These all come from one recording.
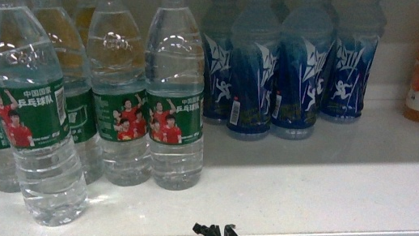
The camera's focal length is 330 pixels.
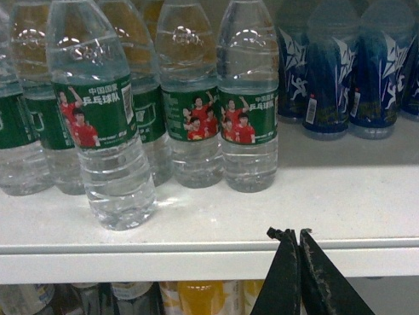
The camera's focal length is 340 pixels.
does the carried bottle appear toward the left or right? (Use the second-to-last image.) left
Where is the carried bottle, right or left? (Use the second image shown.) left
